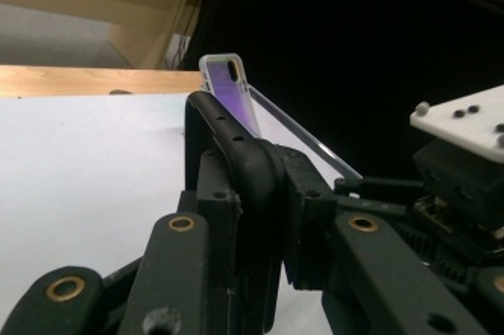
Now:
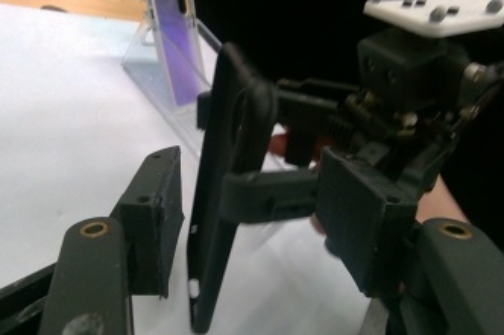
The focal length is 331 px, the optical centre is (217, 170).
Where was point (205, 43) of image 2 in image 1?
[258, 104]
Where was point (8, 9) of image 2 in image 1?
[85, 99]
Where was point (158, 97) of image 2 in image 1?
hidden
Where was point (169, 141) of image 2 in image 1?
hidden
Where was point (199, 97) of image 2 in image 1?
moved
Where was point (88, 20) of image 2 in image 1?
[150, 98]
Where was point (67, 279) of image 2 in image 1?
on the gripper
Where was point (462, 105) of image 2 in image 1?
moved
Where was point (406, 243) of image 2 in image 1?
on the gripper
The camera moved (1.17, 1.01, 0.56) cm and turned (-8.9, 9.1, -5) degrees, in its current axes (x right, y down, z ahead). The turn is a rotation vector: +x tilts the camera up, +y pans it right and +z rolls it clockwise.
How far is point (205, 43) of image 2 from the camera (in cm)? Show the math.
In image 1: (258, 104)
Lens distortion: small
Corrected for the turn = (258, 104) rotated by (8.9, -9.1, 5) degrees = (214, 51)
Shift in x = 214 - 205 = 9 px, too small to triangulate
Estimated depth ≈ 46.2 cm
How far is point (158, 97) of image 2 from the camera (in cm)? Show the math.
In image 1: hidden, so can't triangulate
Estimated depth ≈ 39.2 cm
